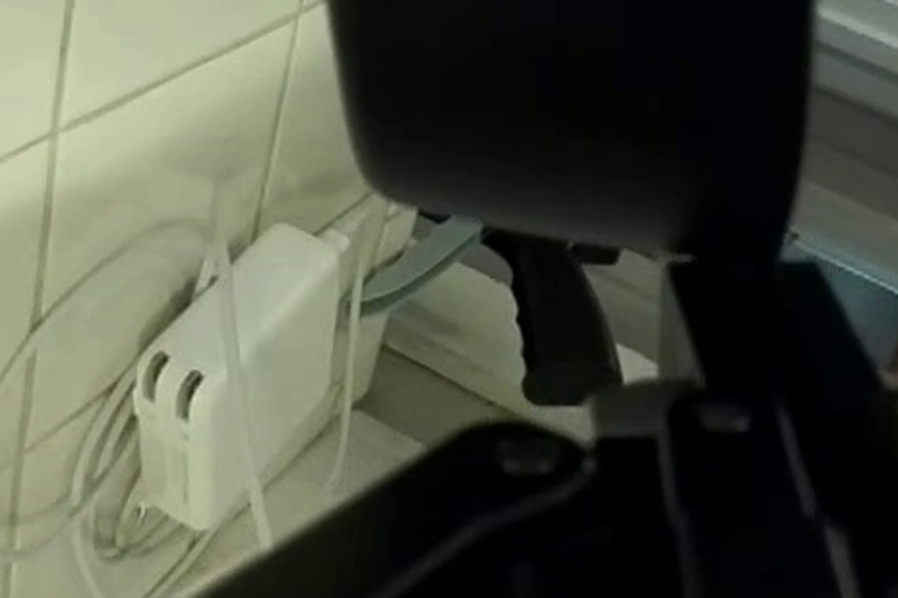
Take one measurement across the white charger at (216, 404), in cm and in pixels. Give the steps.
Actual span ≈ 10.0 cm
Opposite edges: (139, 479), (345, 280)
Apparent span = √((345 - 139)² + (479 - 280)²) = 286 px
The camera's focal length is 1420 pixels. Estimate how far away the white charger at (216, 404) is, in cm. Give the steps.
Depth = focal length × actual span / apparent span = 1420 × 10.0 / 286 = 49.7 cm
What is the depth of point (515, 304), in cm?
67.6
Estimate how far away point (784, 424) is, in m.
0.128
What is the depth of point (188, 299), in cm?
49.8
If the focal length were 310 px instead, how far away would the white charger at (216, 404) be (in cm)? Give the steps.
Depth = focal length × actual span / apparent span = 310 × 10.0 / 286 = 10.8 cm
